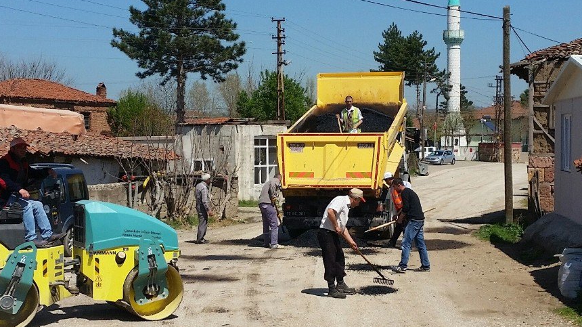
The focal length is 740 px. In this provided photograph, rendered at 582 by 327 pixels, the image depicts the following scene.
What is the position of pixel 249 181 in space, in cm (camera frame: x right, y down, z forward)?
(-170, 72, 2996)

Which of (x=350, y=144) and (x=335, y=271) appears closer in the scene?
(x=335, y=271)

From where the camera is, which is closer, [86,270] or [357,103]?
[86,270]

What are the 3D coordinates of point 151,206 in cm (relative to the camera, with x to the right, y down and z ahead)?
(-396, 121, 2092)

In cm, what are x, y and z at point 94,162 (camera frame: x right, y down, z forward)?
(-605, -4, 2258)

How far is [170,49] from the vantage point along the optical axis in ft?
143

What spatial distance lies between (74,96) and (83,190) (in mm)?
32291

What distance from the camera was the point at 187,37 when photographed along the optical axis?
4334cm

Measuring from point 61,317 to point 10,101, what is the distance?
115ft

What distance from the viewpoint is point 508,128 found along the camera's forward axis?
20758mm

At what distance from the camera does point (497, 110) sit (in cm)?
7328

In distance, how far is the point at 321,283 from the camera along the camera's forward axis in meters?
11.6

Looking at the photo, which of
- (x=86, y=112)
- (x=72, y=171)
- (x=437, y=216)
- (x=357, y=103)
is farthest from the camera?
(x=86, y=112)

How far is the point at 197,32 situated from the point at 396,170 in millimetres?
29419

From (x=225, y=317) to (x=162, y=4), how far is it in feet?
118

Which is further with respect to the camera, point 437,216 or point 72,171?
point 437,216

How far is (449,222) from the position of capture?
71.7 ft

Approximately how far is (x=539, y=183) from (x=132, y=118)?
28100mm

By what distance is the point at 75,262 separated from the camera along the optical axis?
8.75 m

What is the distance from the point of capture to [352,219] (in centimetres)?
1549

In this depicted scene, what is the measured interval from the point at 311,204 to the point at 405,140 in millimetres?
4093

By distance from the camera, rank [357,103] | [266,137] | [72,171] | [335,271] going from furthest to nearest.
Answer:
[266,137]
[357,103]
[72,171]
[335,271]

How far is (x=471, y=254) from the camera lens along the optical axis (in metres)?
15.2
